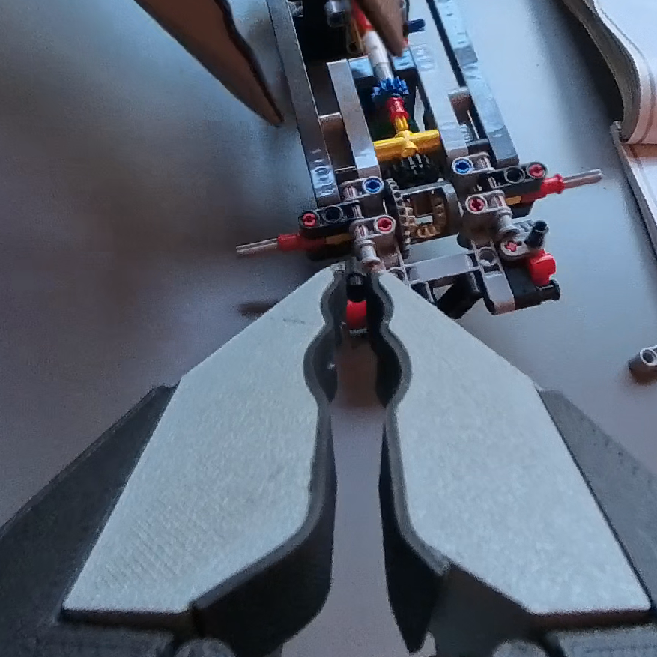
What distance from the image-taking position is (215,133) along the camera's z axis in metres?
0.27

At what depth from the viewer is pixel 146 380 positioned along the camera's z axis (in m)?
0.21

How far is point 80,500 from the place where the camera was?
7.8cm

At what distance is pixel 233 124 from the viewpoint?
271 mm

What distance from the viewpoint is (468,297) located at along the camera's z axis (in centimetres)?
20.3

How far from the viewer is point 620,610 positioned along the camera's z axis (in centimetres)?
6.3

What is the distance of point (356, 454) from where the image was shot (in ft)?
0.67

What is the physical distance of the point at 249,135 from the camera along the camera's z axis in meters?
0.27
